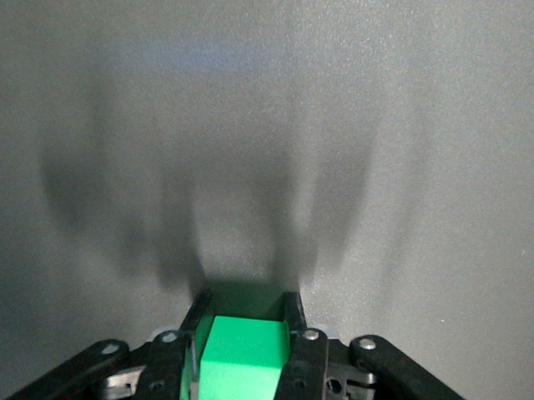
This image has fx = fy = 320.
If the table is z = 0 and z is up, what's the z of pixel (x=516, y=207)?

0 mm.

